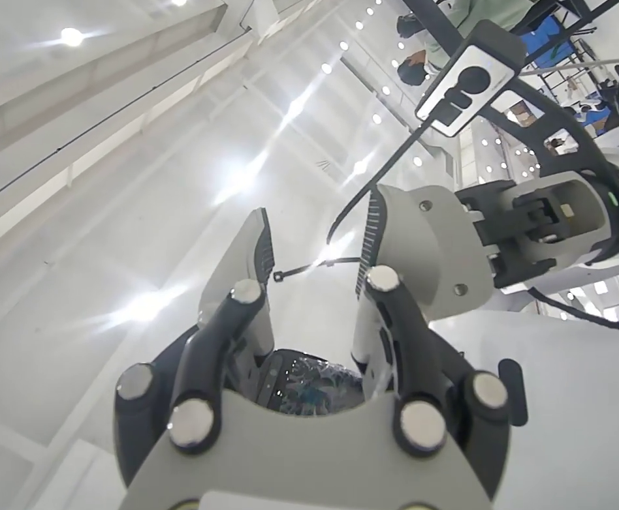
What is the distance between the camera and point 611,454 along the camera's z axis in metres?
0.28

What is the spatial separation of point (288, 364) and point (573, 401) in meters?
0.39

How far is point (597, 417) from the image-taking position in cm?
30.3

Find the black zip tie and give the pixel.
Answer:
(314, 267)

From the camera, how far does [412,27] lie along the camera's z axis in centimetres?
267.3

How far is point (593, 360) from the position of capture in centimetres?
33.6

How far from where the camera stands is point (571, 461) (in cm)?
29.2

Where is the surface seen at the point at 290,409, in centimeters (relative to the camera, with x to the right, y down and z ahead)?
(-2.4, 24.1, 51.8)

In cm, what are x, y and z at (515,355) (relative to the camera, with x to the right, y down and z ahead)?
(23.7, 11.3, 36.6)

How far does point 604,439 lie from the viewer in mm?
291

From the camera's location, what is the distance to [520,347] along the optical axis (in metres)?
0.37

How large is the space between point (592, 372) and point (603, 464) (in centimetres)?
8.8

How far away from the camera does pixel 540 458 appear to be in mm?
303
